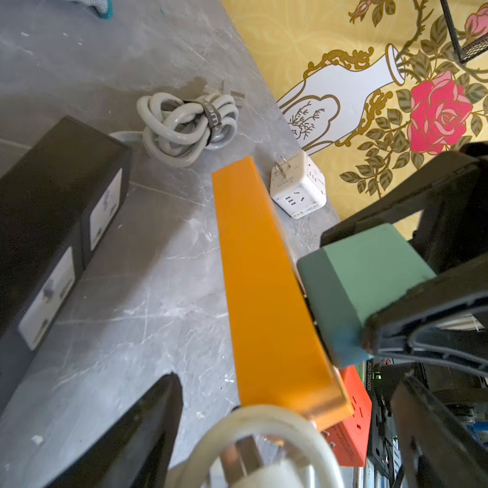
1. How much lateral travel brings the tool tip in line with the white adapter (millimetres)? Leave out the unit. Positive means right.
16
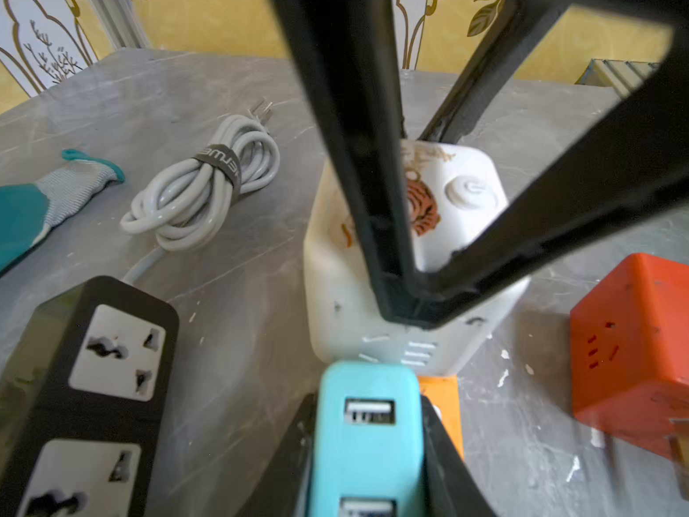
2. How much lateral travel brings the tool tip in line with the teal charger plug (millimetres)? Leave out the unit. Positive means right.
2
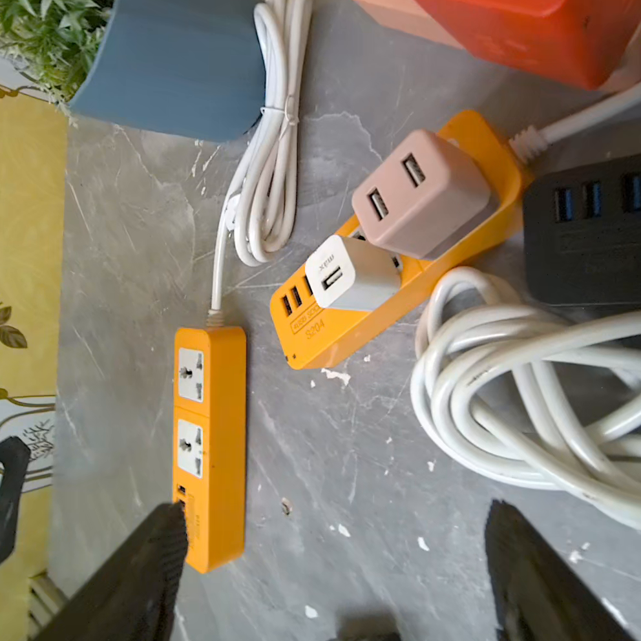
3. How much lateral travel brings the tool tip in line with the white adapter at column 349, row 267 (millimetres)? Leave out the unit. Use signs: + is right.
10
